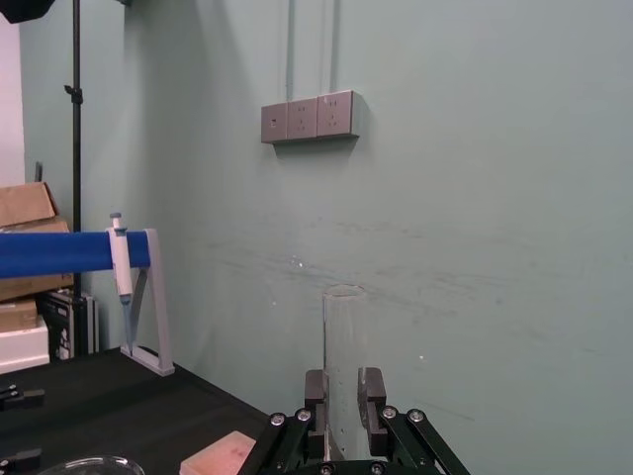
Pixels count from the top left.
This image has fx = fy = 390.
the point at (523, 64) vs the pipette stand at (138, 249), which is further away The pipette stand at (138, 249).
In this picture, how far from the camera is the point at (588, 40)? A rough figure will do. 57 centimeters.
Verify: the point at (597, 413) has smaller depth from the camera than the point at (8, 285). Yep.
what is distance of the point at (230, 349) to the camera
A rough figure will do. 112 centimeters.
